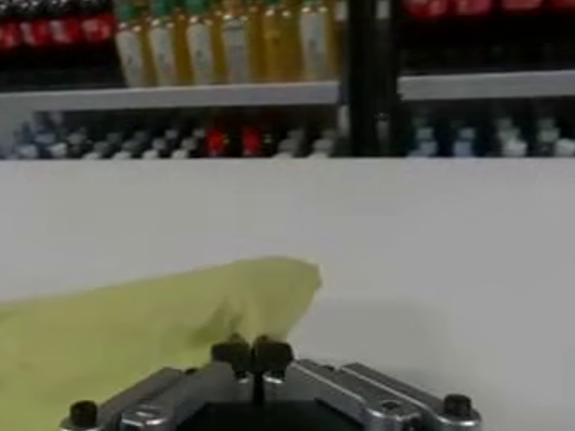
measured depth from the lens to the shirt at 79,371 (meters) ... 0.31
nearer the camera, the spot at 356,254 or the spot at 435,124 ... spot at 356,254
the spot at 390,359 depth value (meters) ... 0.32
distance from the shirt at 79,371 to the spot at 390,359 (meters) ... 0.18
